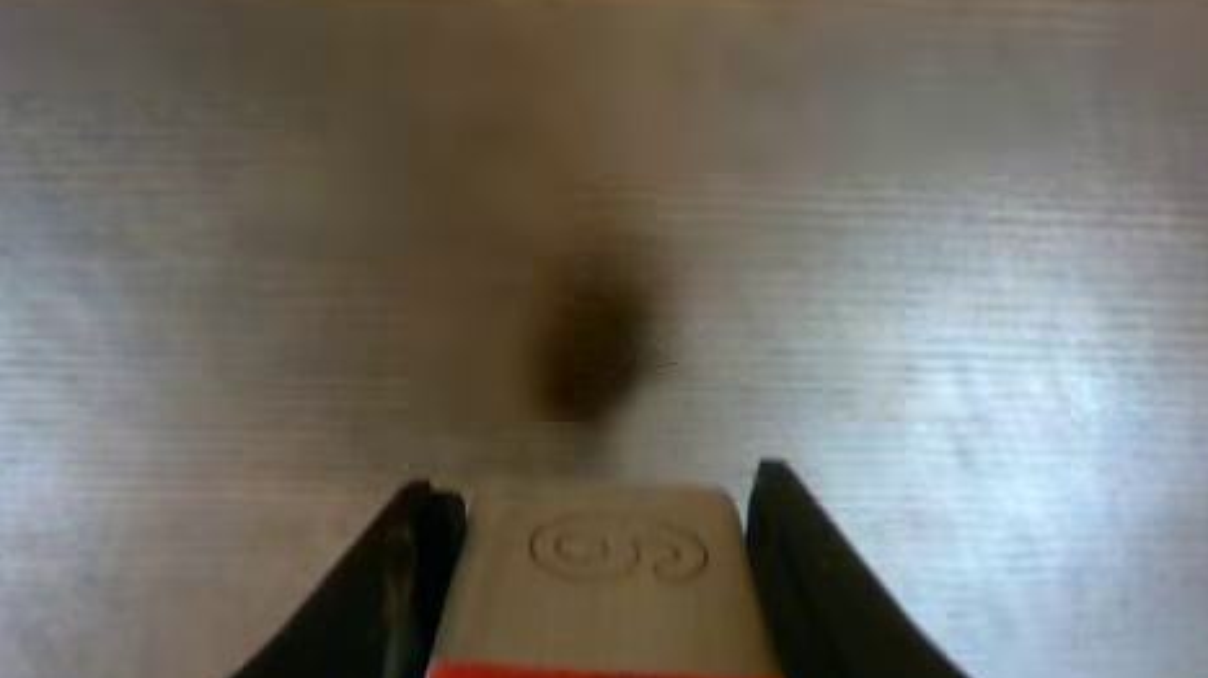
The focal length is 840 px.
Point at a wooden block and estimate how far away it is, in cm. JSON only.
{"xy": [601, 596], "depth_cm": 7.7}
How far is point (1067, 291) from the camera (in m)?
0.110
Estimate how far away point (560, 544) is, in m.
0.085
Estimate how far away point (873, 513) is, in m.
0.122
